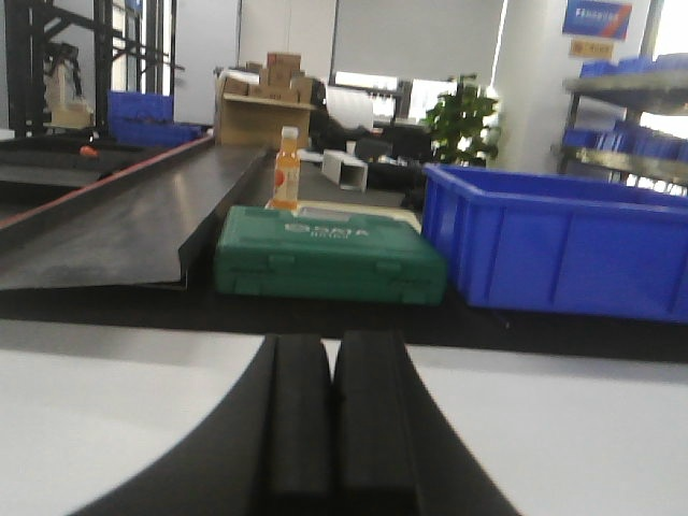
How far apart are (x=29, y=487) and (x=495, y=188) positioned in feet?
3.06

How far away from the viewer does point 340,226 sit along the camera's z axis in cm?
92.3

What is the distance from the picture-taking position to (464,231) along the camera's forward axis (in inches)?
32.26

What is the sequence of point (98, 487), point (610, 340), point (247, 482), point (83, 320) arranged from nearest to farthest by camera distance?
point (247, 482) < point (98, 487) < point (83, 320) < point (610, 340)

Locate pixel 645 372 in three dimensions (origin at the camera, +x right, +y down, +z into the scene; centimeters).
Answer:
(43.6, 19.2, 75.3)

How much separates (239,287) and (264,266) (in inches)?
1.89

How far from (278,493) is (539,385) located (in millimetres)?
690

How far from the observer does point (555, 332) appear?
799 mm

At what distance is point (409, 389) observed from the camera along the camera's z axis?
0.09 m

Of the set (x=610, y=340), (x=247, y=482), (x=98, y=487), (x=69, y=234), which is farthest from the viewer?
(x=69, y=234)

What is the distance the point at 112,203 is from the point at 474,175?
0.78 metres

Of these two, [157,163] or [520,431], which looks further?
[157,163]

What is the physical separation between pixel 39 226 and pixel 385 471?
993mm

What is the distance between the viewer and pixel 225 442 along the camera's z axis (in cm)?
7.8

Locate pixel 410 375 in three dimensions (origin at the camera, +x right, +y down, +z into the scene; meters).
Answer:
(0.014, 0.026, 0.098)

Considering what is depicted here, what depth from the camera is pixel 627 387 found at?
0.70 m

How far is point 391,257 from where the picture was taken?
77.9 cm

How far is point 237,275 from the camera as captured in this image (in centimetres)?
75.5

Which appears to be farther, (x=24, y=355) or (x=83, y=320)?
(x=83, y=320)

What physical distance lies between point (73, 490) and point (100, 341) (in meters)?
0.27

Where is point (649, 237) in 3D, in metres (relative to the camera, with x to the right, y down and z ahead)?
(0.466, 0.002, 0.793)

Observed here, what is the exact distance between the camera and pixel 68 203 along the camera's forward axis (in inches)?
41.20

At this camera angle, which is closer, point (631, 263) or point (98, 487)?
point (98, 487)
